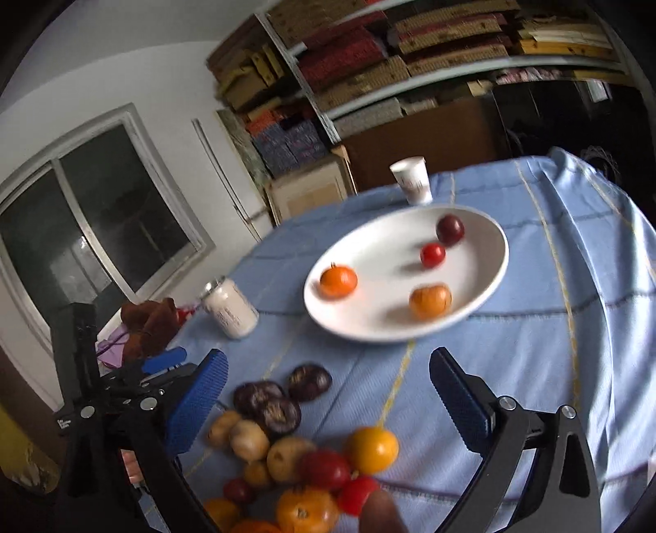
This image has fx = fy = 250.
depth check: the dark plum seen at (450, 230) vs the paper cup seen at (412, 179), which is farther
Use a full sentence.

Comparing the dark plum seen at (450, 230) with the paper cup seen at (412, 179), the object at greater depth is the paper cup.

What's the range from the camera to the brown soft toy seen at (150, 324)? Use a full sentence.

In camera coordinates, the brown soft toy seen at (150, 324) has a depth of 68.1 cm.

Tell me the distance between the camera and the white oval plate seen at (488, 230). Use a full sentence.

The white oval plate seen at (488, 230) appears at a camera distance of 26.0 cm.

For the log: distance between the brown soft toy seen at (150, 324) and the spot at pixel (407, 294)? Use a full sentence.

The distance from the brown soft toy seen at (150, 324) to the spot at pixel (407, 294) is 80.9 cm.

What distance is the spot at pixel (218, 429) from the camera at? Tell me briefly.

The depth of the spot at pixel (218, 429) is 19.6 cm.

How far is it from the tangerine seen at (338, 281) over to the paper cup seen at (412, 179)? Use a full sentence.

The estimated distance from the paper cup seen at (412, 179) to the tangerine seen at (338, 281) is 27.7 cm.

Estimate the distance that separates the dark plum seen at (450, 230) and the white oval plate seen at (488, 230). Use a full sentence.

The actual distance between the dark plum seen at (450, 230) and the white oval plate seen at (488, 230) is close to 5.0 cm.

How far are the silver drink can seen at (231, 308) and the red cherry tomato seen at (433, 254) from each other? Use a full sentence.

The red cherry tomato seen at (433, 254) lies at a distance from the silver drink can seen at (231, 308) of about 28.4 cm.

